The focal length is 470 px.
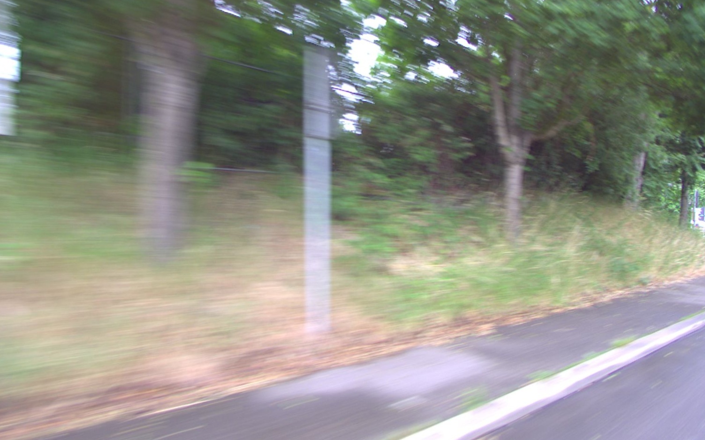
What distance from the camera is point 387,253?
7.25 metres

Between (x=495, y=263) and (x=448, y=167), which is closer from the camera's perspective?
(x=495, y=263)

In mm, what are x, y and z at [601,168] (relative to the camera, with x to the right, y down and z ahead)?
(9003, -1791, 17151)

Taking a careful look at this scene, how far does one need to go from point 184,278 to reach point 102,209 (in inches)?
74.4

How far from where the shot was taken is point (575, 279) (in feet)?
28.9

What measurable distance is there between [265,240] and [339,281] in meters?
1.22

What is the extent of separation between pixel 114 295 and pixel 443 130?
915cm

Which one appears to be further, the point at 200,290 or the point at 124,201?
the point at 124,201

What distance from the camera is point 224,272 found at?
507 centimetres

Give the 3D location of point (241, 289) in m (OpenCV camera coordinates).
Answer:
(-1.27, 0.77, 5.27)

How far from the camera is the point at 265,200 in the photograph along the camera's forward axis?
7465 millimetres

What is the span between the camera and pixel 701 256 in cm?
1472

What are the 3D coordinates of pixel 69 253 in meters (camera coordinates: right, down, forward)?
(-2.82, 0.32, 4.55)

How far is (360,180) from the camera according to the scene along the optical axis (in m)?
9.67

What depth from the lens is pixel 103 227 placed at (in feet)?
17.2

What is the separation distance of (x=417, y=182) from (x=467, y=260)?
3040 mm

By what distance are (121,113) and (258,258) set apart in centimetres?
340

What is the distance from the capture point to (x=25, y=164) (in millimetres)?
5109

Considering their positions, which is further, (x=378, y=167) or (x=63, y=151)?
(x=378, y=167)

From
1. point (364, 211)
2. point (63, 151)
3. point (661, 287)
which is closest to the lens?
point (63, 151)

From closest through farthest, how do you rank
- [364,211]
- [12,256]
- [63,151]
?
1. [12,256]
2. [63,151]
3. [364,211]

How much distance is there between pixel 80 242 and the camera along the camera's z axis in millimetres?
4741

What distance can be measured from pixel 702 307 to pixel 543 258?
2801 mm
